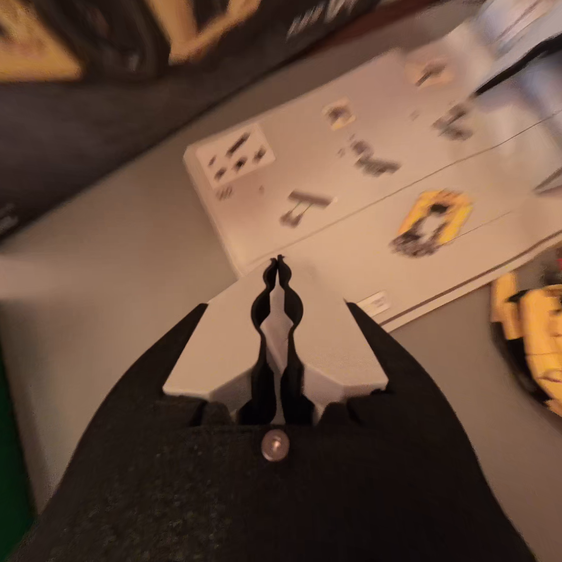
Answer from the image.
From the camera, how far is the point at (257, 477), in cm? 4.5 cm
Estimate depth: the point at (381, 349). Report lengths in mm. 76 mm
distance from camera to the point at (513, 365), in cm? 16.5 cm
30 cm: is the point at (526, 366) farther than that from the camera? no
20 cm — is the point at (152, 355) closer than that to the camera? yes
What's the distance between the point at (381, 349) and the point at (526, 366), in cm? 15.7 cm
